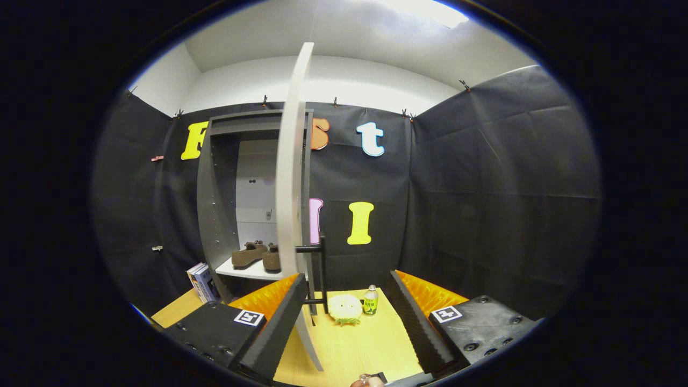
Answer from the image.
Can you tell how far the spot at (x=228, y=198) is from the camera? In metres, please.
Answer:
0.638 m or so.
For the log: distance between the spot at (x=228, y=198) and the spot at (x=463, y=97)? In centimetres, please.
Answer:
They're about 131.5 cm apart.
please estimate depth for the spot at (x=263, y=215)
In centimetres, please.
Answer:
Somewhere near 74.4 cm.
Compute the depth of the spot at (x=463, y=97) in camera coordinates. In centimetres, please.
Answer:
About 64.2 cm.
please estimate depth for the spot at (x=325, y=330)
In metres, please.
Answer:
About 0.527 m from the camera.
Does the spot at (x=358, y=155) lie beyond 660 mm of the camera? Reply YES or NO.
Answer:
YES
